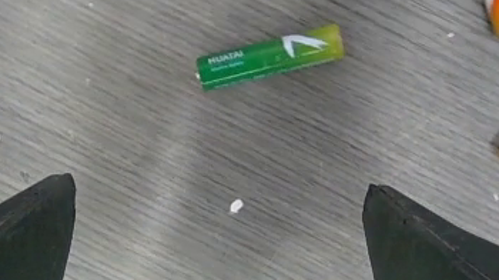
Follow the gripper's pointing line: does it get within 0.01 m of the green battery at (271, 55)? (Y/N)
N

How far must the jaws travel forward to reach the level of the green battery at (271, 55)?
Approx. 1.4 in

